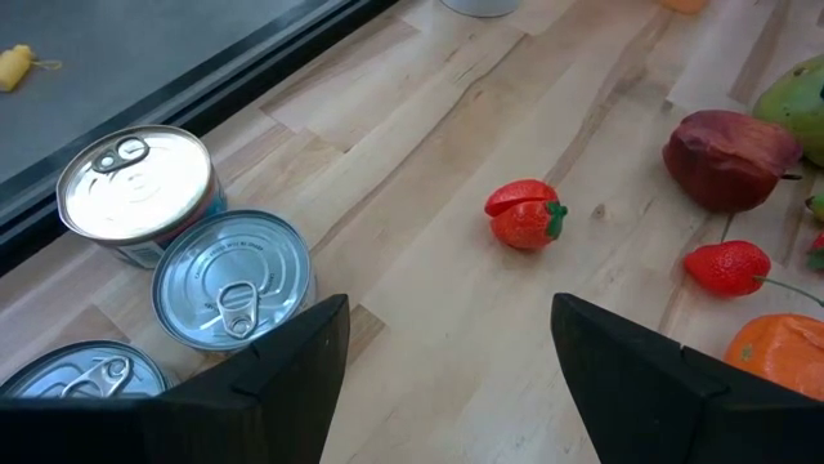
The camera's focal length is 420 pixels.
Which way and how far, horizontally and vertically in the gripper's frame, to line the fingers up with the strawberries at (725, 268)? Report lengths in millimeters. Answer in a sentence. The in-plane displacement from the gripper axis to the strawberries at (725, 268) amounts to 184mm to the right and 52mm down.
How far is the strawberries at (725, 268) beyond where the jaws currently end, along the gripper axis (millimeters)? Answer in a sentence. Along the tool axis, the strawberries at (725, 268) sits beyond the tool tip by 140mm.
